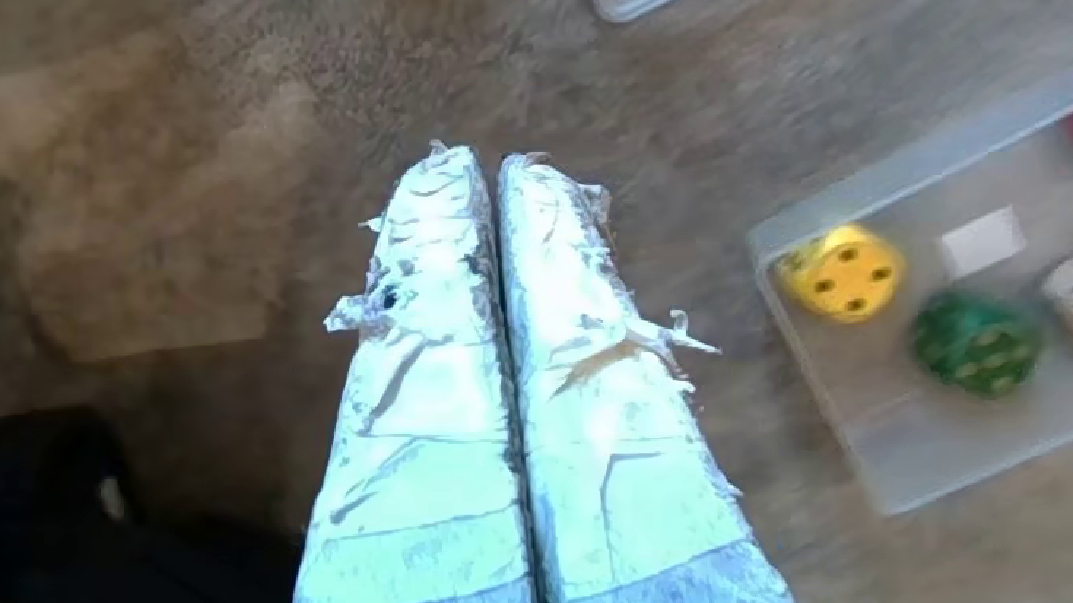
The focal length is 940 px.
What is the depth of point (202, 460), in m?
0.67
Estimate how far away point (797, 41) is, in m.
0.55
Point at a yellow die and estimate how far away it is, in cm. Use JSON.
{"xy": [843, 272], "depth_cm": 52.6}
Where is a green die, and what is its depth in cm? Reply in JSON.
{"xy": [971, 333], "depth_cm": 52.9}
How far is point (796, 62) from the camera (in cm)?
55.1
